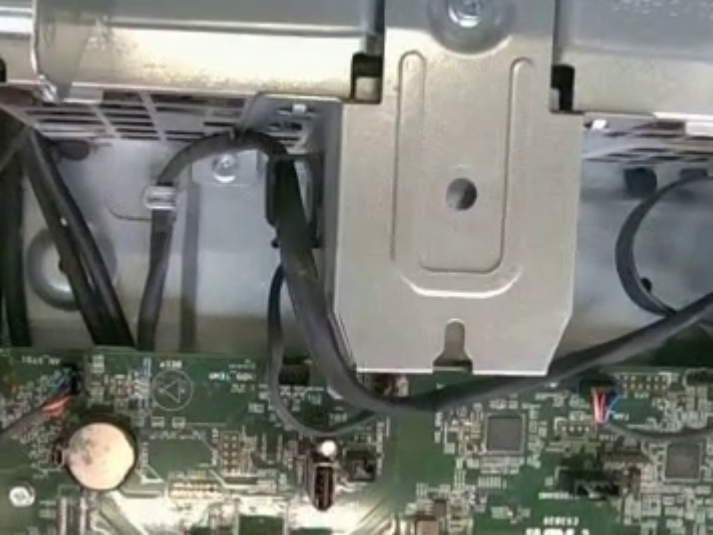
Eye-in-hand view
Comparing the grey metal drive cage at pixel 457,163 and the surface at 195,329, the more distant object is the surface at 195,329.
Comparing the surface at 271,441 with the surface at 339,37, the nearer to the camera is the surface at 339,37.
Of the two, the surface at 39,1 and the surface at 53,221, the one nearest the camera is the surface at 39,1.
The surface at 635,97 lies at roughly 6.7 inches from the camera.
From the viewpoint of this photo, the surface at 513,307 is 6.5 inches away.
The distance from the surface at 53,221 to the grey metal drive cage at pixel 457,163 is 5.2 inches.
